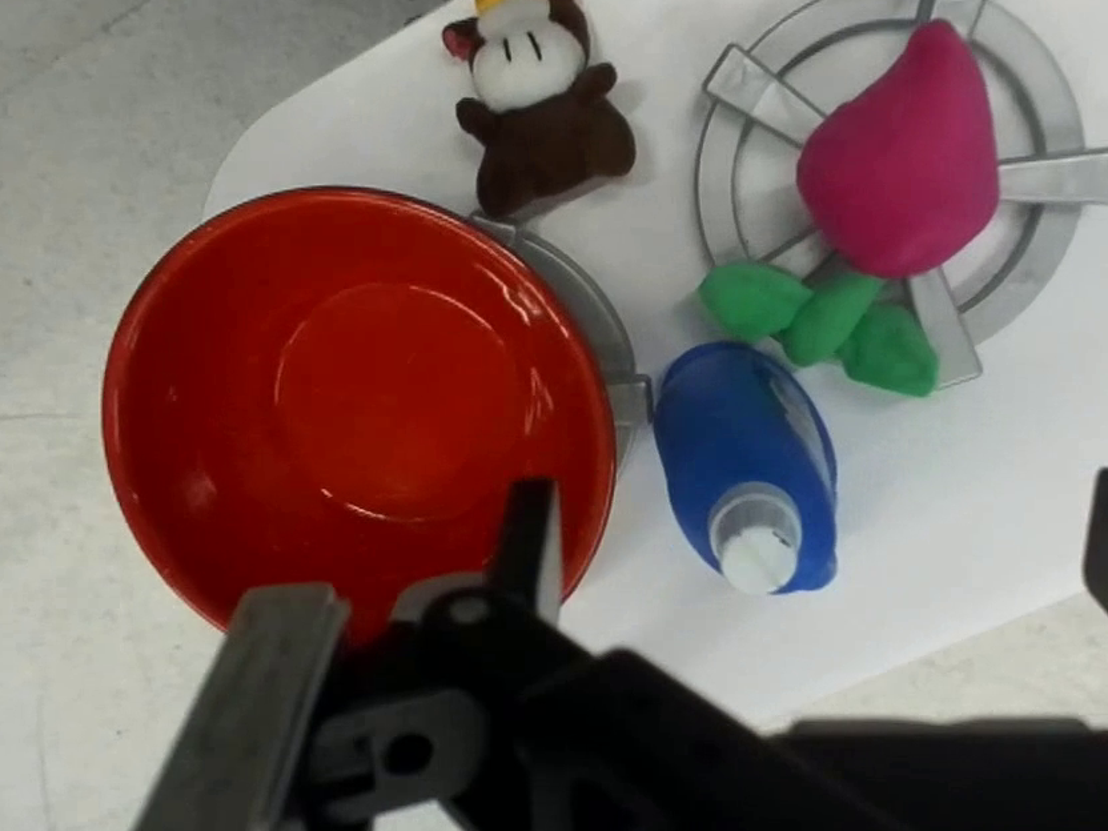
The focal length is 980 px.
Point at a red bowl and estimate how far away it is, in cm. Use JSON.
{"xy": [360, 393], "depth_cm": 35.5}
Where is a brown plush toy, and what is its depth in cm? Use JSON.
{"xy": [546, 127], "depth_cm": 32.0}
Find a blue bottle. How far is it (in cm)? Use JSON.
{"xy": [739, 438], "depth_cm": 28.7}
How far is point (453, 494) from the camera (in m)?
0.36
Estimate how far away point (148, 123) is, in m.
0.82
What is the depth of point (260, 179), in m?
0.36
